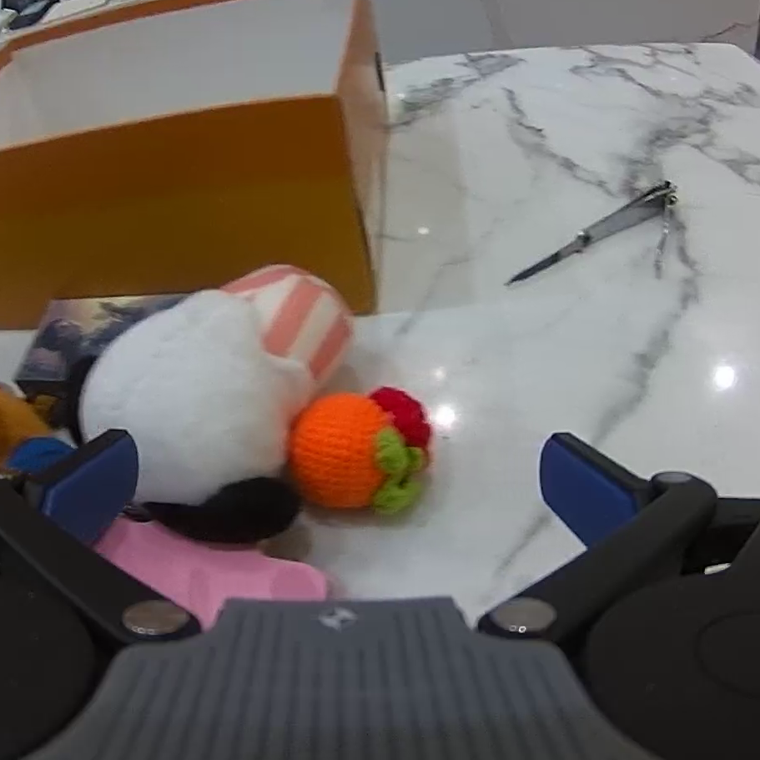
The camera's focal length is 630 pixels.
Operator: False or true: from the camera, it is false that the white plush toy is right of the orange crocheted fruit at (x=344, y=448)?
(A) false
(B) true
Robot: B
Operator: If this photo were placed immediately to the right of another photo, would the white plush toy be closer to the join than to this photo's outer edge?
(A) no
(B) yes
Robot: B
Operator: If the hand sits mid-frame, which side of it, left or right, has more room to spare because of the orange box at (x=135, y=218)?
(A) right
(B) left
Robot: A
Operator: Which half of the photo should I crop off to remove the part of the orange box at (x=135, y=218), left or right?
(A) right
(B) left
Robot: B
